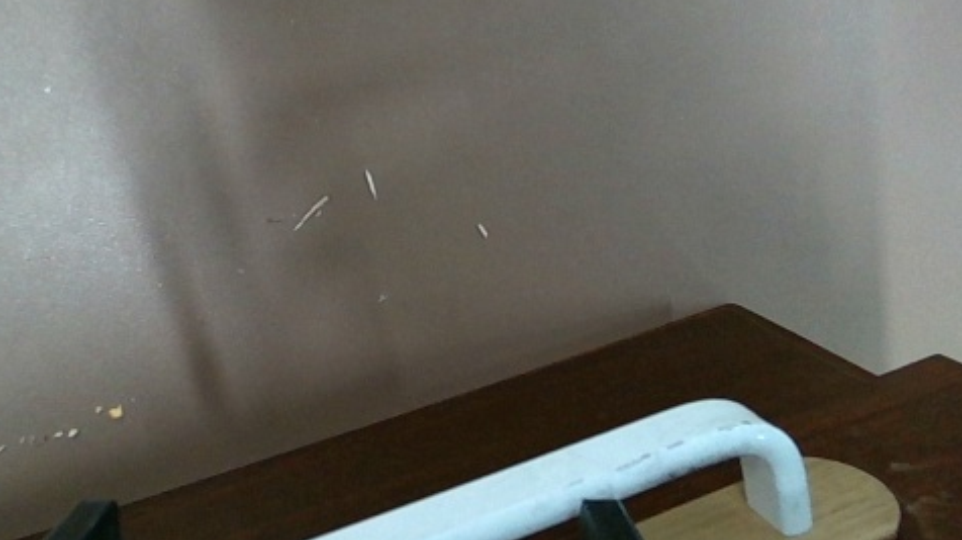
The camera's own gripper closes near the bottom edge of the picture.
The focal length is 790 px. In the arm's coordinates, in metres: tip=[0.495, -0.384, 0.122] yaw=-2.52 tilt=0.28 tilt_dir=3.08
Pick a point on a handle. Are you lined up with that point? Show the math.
Handle: at (451, 532)
Spot straight below the gripper: (349, 521)
Offset right in the picture ≈ 0.020 m
Offset up in the picture ≈ -0.002 m
Picture right, in the arm's axes = (cos(yaw), sin(yaw)) = (cos(-2.52), sin(-2.52)) = (-0.813, -0.582)
Picture up, in the arm's axes = (-sin(yaw), cos(yaw)) = (0.582, -0.813)
Move = offset right · picture right + offset up · picture up = 0.020 · (-0.813, -0.582) + (-0.002) · (0.582, -0.813) = (-0.017, -0.010) m
Target = tip + move = (0.495, -0.384) + (-0.017, -0.010) = (0.478, -0.394) m
Length of the move = √((-0.017)² + (-0.010)²) = 0.01972 m
Lined up (within 0.02 m)? 0.01972 < 0.02, so yes
